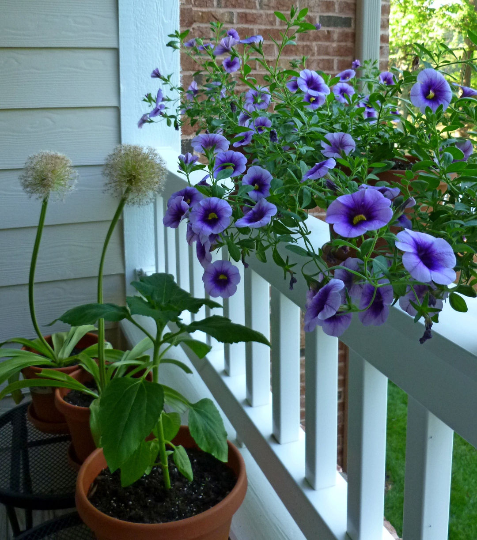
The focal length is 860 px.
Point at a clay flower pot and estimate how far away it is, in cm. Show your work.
Position in the image: (46, 394)
Endpoints: (38, 428), (88, 332)
Span in the image = √((88 − 38)² + (428 − 332)²) = 108 px
Actual span ≈ 24.6 cm
Depth = focal length × actual span / span in the image = 860 × 24.6 / 108 = 195.9 cm
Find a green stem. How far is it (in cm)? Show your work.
Position in the image: (101, 289)
Endpoints: (101, 388), (127, 187)
Span in the image = √((127 − 101)² + (388 − 187)²) = 203 px
Actual span ≈ 43.6 cm
Depth = focal length × actual span / span in the image = 860 × 43.6 / 203 = 184.7 cm
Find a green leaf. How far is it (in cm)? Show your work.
Position in the image: (127, 417)
Endpoints: (109, 466), (141, 379)
Span in the image = √((141 − 109)² + (466 − 379)²) = 93 px
Actual span ≈ 14.4 cm
Depth = focal length × actual span / span in the image = 860 × 14.4 / 93 = 133.2 cm
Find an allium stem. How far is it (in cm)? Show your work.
Position in the image: (33, 271)
Endpoints: (46, 196), (52, 357)
Span in the image = √((52 − 46)² + (357 − 196)²) = 161 px
Actual span ≈ 37.0 cm
Depth = focal length × actual span / span in the image = 860 × 37.0 / 161 = 197.6 cm
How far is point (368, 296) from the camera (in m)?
1.041
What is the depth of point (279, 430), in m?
1.627
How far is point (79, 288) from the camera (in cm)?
244.2
